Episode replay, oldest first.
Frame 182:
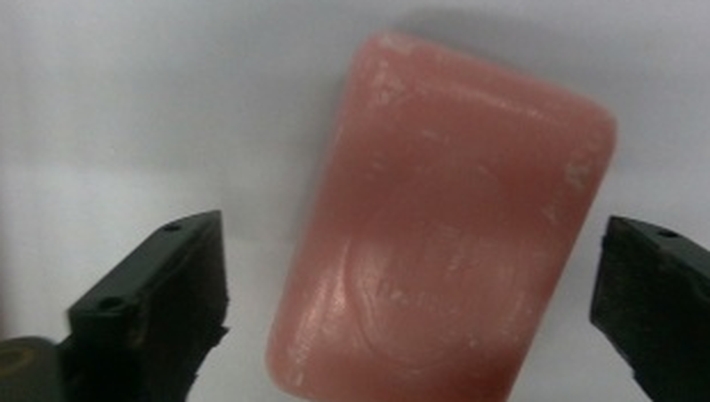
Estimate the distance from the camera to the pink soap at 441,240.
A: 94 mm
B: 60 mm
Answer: A
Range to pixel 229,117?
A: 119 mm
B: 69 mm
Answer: A
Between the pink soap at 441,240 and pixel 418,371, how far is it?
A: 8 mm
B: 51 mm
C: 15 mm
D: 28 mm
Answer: D
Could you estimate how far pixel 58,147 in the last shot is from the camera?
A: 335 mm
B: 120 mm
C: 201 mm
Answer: B
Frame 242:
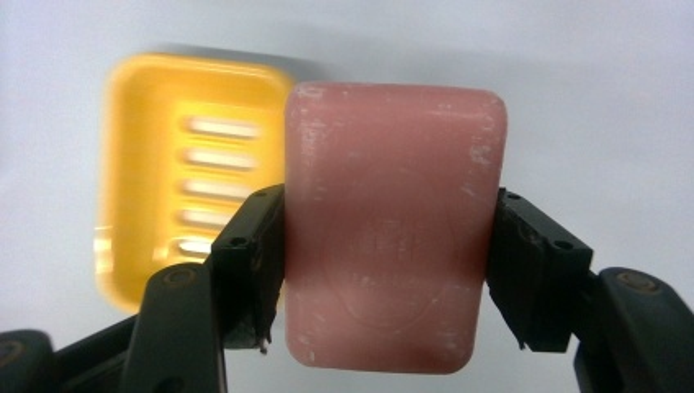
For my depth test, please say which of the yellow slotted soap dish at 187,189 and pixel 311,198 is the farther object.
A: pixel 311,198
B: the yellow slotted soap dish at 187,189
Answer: B
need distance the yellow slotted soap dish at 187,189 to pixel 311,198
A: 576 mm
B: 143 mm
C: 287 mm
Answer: B
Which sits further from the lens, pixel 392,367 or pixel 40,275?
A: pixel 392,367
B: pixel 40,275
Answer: B
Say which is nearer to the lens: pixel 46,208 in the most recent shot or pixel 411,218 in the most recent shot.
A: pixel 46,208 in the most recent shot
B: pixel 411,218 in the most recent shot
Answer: B
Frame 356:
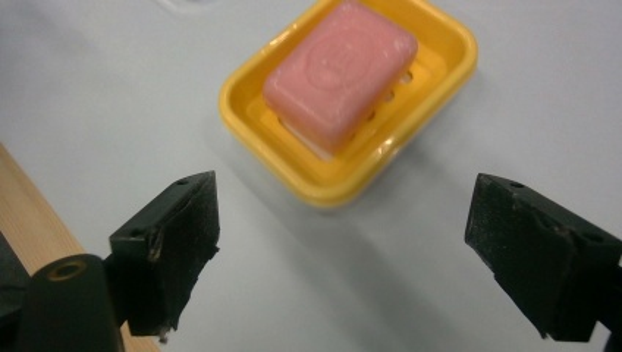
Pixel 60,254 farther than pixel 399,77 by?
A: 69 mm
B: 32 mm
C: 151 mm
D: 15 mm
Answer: B
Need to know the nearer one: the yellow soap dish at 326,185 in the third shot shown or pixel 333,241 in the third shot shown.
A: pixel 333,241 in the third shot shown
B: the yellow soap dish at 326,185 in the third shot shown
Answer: B
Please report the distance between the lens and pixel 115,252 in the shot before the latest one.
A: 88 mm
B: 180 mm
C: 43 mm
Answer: B
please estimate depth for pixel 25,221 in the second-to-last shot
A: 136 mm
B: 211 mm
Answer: B
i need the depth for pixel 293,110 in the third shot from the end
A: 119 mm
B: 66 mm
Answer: A
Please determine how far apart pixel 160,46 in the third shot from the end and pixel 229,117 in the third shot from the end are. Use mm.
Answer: 22 mm
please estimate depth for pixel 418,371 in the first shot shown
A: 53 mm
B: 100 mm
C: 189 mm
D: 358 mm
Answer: B
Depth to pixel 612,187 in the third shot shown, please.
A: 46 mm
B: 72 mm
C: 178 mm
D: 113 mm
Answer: C
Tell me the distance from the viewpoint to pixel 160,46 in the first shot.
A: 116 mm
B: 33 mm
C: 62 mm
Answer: A
